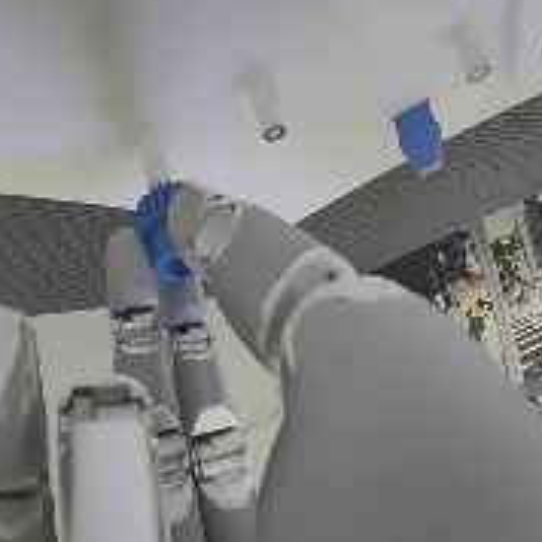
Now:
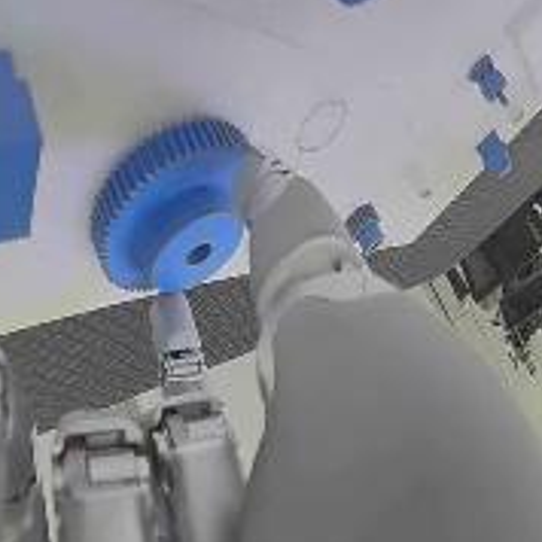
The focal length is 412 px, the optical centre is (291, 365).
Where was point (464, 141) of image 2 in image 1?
[377, 94]
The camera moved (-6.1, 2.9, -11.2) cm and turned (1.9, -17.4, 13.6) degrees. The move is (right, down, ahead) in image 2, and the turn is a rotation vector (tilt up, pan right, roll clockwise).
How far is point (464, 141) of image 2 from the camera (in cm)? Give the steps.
In image 1: (377, 94)
Lens distortion: too large to triangulate
Depth by eye ≈ 25.3 cm
